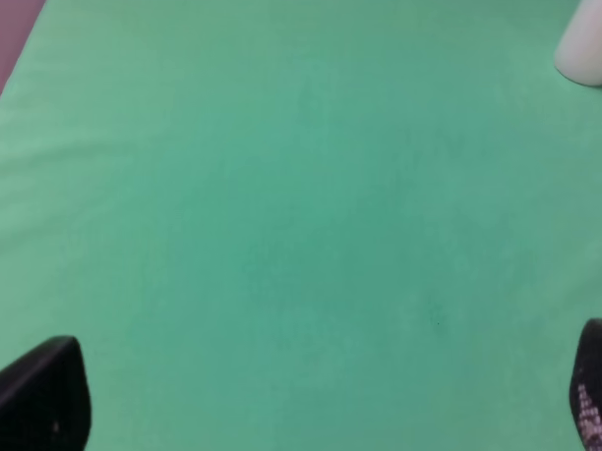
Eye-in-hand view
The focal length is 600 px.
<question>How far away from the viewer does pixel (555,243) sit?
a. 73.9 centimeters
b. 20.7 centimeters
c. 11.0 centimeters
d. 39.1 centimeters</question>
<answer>d. 39.1 centimeters</answer>
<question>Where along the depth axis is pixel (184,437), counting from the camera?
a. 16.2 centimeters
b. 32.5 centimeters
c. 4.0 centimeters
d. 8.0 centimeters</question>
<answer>b. 32.5 centimeters</answer>
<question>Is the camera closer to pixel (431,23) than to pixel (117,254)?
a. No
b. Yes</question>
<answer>a. No</answer>
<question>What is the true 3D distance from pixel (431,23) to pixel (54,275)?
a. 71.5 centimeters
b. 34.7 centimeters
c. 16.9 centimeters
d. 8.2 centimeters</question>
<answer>b. 34.7 centimeters</answer>
